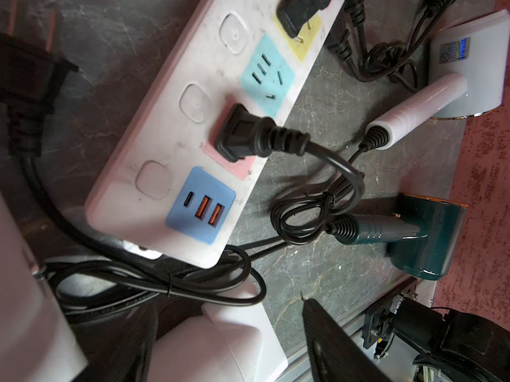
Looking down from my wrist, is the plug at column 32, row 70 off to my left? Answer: Yes
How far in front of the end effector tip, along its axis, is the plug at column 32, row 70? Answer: Around 1.4 inches
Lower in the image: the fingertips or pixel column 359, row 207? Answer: The fingertips
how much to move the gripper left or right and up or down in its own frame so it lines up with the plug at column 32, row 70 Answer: Left: 3.1 inches, up: 3.5 inches
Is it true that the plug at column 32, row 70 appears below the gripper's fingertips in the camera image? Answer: No
